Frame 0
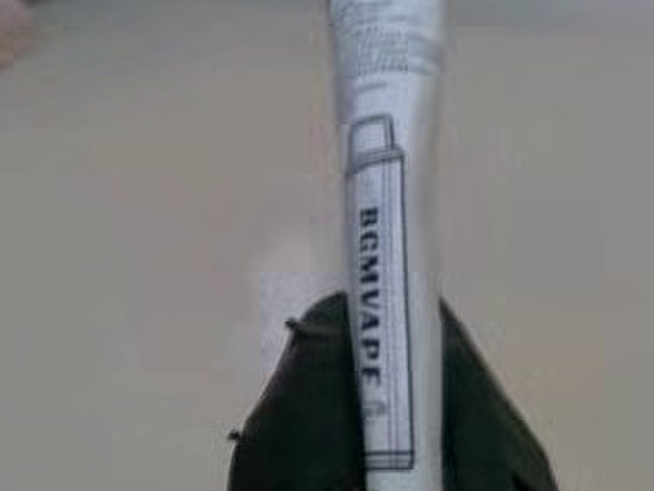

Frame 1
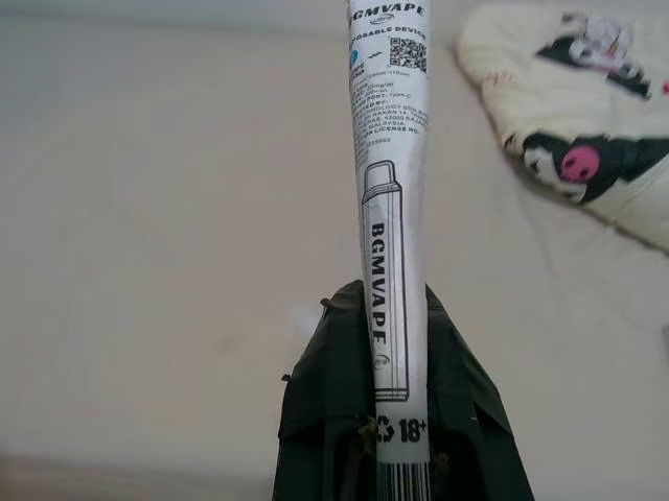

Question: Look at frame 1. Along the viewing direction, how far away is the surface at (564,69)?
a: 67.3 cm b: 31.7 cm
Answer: a

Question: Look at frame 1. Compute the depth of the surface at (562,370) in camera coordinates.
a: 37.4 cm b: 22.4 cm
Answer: a

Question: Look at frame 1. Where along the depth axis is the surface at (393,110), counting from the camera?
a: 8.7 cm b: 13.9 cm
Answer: a

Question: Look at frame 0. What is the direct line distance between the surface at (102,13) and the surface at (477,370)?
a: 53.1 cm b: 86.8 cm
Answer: b

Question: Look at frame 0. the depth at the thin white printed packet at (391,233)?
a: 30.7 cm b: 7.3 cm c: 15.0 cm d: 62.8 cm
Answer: b

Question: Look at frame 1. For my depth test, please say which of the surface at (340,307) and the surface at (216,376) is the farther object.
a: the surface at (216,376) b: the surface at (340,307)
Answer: a

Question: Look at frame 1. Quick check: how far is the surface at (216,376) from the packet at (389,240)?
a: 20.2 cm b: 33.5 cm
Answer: b

